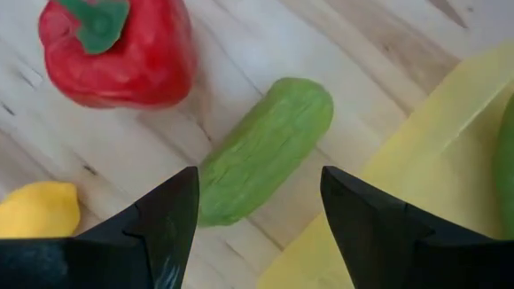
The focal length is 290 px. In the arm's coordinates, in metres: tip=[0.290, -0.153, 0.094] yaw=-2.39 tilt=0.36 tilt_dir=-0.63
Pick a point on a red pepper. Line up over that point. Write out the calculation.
Red pepper: pixel (120, 63)
Going straight down, the gripper lands at: (259, 163)
Error right in the picture: about -0.065 m
Error up in the picture: about 0.049 m
Picture right, in the arm's axes = (cos(yaw), sin(yaw)) = (cos(-2.39), sin(-2.39)) = (-0.731, -0.683)
Picture up, in the arm's axes = (-sin(yaw), cos(yaw)) = (0.683, -0.731)
Move = error right * picture right + error up * picture up = -0.065 * (-0.731, -0.683) + 0.049 * (0.683, -0.731) = (0.081, 0.009) m
Goal = tip + move = (0.290, -0.153) + (0.081, 0.009) = (0.371, -0.144) m
Distance to move = sqrt(0.081^2 + 0.009^2) = 0.081 m
Lined up to begin with (within 0.02 m)? 0.081 >= 0.02, so no
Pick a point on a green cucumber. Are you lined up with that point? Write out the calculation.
Green cucumber: pixel (246, 167)
Going straight down, the gripper lands at: (259, 163)
Error right in the picture: about -0.008 m
Error up in the picture: about -0.002 m
Picture right, in the arm's axes = (cos(yaw), sin(yaw)) = (cos(-2.39), sin(-2.39)) = (-0.731, -0.683)
Picture up, in the arm's axes = (-sin(yaw), cos(yaw)) = (0.683, -0.731)
Move = error right * picture right + error up * picture up = -0.008 * (-0.731, -0.683) + (-0.002) * (0.683, -0.731) = (0.004, 0.007) m
Goal = tip + move = (0.290, -0.153) + (0.004, 0.007) = (0.294, -0.146) m
Distance to move = sqrt(0.004^2 + 0.007^2) = 0.008 m
Lined up (within 0.02 m)? 0.008 < 0.02, so yes
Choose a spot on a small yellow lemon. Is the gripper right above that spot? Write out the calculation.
Small yellow lemon: pixel (38, 213)
Going straight down, the gripper lands at: (259, 163)
Error right in the picture: about -0.138 m
Error up in the picture: about -0.034 m
Picture right, in the arm's axes = (cos(yaw), sin(yaw)) = (cos(-2.39), sin(-2.39)) = (-0.731, -0.683)
Picture up, in the arm's axes = (-sin(yaw), cos(yaw)) = (0.683, -0.731)
Move = error right * picture right + error up * picture up = -0.138 * (-0.731, -0.683) + (-0.034) * (0.683, -0.731) = (0.078, 0.119) m
Goal = tip + move = (0.290, -0.153) + (0.078, 0.119) = (0.368, -0.034) m
Distance to move = sqrt(0.078^2 + 0.119^2) = 0.142 m
Lined up (within 0.02 m)? 0.142 >= 0.02, so no
